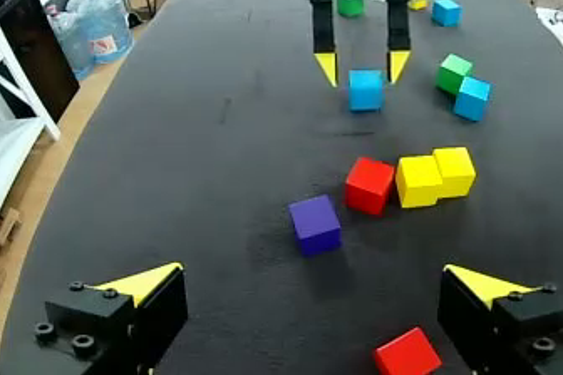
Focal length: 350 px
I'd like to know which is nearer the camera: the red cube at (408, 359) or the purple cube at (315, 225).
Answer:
red cube
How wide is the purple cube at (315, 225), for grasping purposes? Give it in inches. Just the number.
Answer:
1.3
